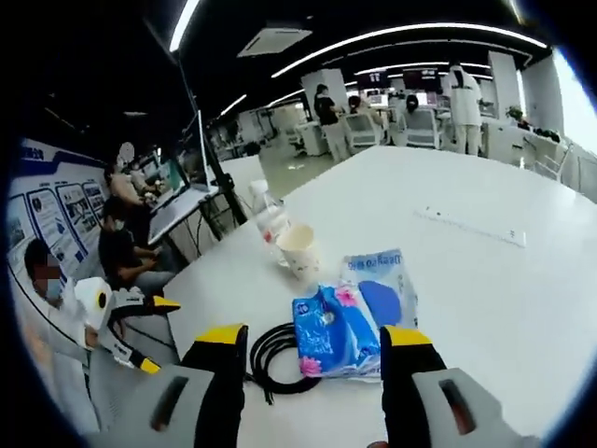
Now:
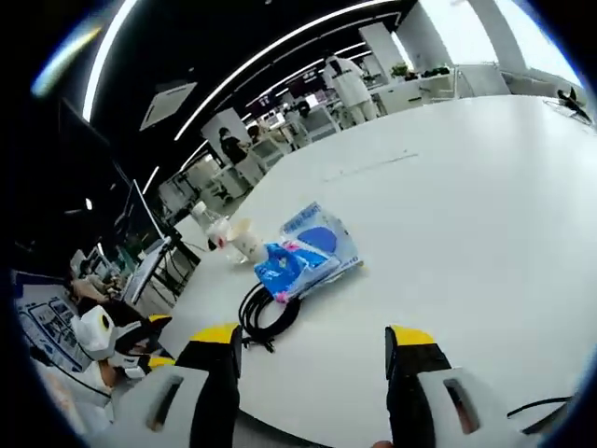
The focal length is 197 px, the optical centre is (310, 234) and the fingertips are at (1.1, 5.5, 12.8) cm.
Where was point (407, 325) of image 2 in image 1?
out of view
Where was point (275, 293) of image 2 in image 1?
[303, 356]
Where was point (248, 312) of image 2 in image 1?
[263, 348]
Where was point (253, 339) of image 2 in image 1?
[254, 380]
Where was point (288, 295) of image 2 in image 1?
[317, 371]
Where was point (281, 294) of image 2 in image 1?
[309, 361]
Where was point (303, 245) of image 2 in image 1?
[361, 303]
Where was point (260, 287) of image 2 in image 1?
[288, 328]
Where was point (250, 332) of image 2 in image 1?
[255, 372]
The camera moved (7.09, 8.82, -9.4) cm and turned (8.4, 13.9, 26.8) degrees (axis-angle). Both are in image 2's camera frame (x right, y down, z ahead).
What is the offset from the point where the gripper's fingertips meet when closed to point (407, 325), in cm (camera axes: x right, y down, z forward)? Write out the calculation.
Same point in image 1: out of view, so can't triangulate
Depth by eye ≈ 18.0 cm
Right of the camera ≈ 10.5 cm
Down from the camera ≈ 9.9 cm
From the fingertips = (right, down, depth) − fingertips = (10.5, 9.9, 18.0) − (1.1, 5.5, 12.8) = (9.4, 4.4, 5.2) cm
Between the fingers? no
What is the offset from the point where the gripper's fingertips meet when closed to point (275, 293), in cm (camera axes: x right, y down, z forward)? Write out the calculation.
Same point in image 1: (303, 356)
Lens distortion: too large to triangulate
Depth by eye ≈ 28.0 cm
Right of the camera ≈ -5.2 cm
Down from the camera ≈ 8.8 cm
From the fingertips = (right, down, depth) − fingertips = (-5.2, 8.8, 28.0) − (1.1, 5.5, 12.8) = (-6.3, 3.3, 15.2) cm
Between the fingers? no
